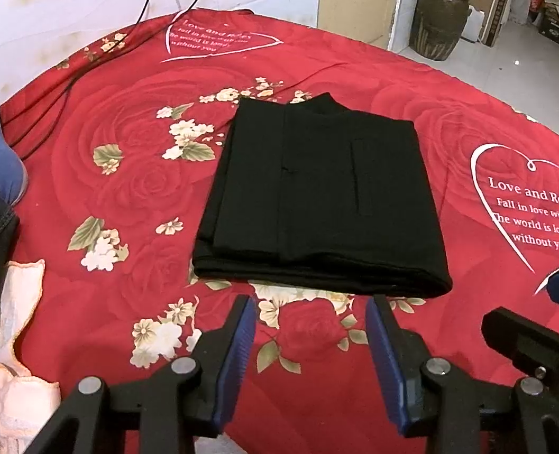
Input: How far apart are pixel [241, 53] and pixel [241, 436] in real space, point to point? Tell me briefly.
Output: Roughly 498 mm.
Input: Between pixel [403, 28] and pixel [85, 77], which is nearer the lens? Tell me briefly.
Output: Going with pixel [85, 77].
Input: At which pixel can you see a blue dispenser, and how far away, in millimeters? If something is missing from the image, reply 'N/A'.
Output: N/A
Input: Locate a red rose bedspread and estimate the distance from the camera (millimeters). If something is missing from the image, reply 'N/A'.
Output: [498, 119], 393 mm
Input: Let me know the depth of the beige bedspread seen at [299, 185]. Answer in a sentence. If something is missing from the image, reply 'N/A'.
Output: N/A
